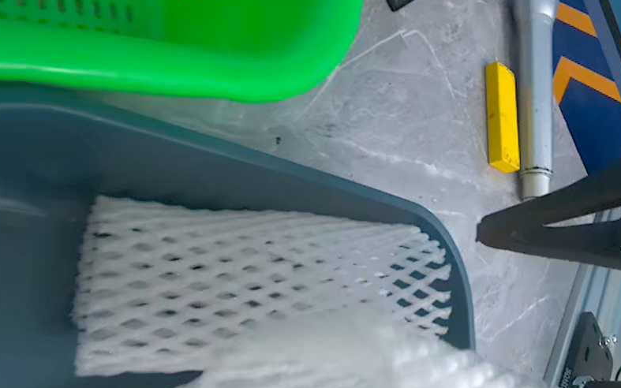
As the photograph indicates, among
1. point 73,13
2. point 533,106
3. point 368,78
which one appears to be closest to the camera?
point 73,13

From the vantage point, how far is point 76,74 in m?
0.14

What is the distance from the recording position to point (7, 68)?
129 mm

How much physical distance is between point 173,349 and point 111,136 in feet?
0.25

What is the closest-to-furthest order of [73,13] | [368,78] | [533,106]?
[73,13] → [368,78] → [533,106]

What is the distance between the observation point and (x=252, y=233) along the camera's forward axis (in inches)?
9.20

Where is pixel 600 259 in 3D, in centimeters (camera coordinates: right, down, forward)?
(11.8, 2.6, 19.6)

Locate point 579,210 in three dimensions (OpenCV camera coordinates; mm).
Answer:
(98, 6, 177)

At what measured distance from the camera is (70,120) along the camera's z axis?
0.573ft

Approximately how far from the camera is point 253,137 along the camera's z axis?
288mm

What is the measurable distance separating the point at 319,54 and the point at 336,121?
135 mm

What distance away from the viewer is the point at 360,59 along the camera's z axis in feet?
1.15

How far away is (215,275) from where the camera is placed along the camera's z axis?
0.728ft

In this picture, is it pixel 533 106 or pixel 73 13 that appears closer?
pixel 73 13

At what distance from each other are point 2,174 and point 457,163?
29.1 centimetres

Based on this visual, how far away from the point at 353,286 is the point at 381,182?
0.379 ft

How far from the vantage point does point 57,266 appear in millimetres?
222

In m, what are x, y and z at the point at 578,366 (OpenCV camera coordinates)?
(0.250, 0.152, 0.458)

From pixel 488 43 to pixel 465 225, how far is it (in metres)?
0.18

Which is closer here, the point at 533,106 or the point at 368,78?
the point at 368,78

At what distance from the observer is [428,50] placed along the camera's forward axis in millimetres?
404

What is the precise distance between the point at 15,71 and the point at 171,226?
10.3 cm
